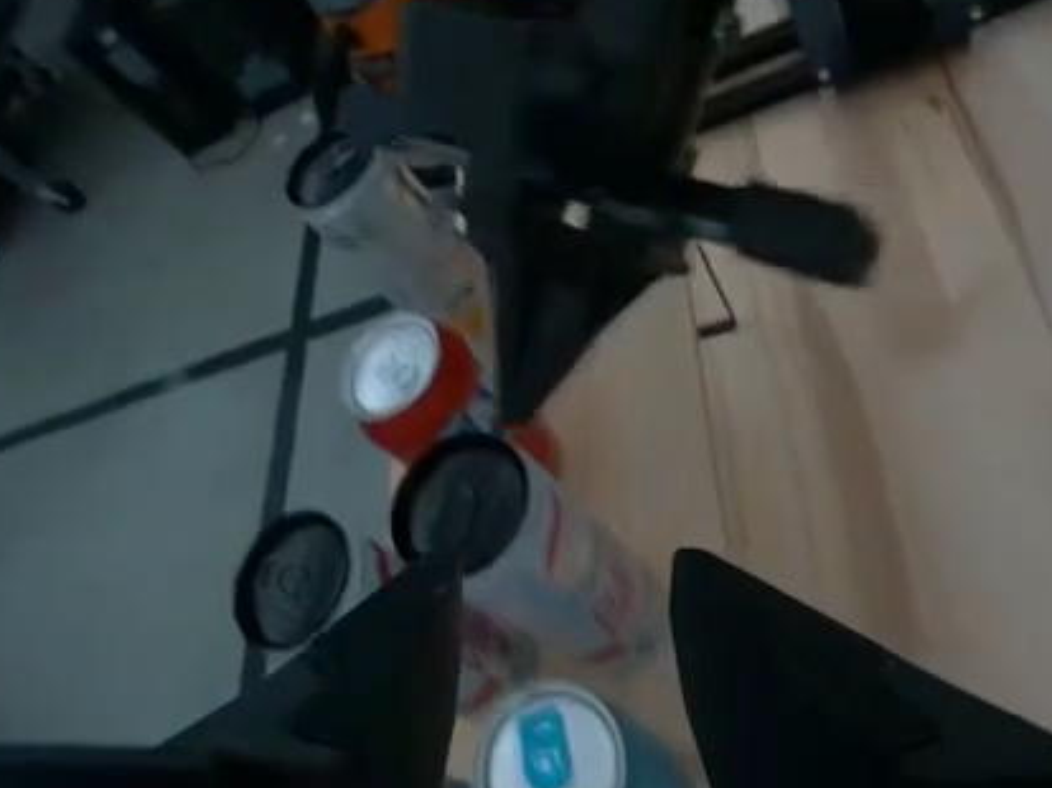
Suppose someone insists the silver can at (377, 214) is not closer to the camera than the white can at (557, 580). Are they right or wrong?
right
Using the usual image convention with the origin at the top-left corner, which has a smaller row index: the silver can at (377, 214) or the red can at (418, 392)?
the silver can
Panning a tight window horizontally from the silver can at (377, 214) toward the white can at (557, 580): is that a pan to the right or left?
right
Would a hand coming straight in from the right edge of the frame pass the white can at (557, 580)'s horizontal position before reaching the silver can at (377, 214)'s?
yes
